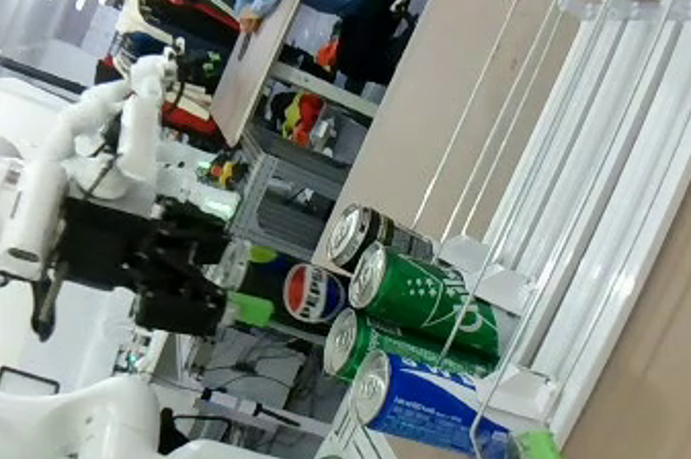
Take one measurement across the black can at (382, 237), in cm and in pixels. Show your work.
Physical size ≈ 8.2 cm
Edges: (329, 237), (427, 237)
Size in the image = 427 - 329 = 98 px
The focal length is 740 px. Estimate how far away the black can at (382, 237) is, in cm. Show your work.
Depth = focal length * physical size / size in the image = 740 * 8.2 / 98 = 61.9 cm
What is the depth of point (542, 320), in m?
0.555
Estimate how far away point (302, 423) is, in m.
3.310
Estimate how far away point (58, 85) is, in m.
4.708
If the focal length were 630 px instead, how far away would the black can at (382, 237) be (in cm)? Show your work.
Depth = focal length * physical size / size in the image = 630 * 8.2 / 98 = 52.7 cm
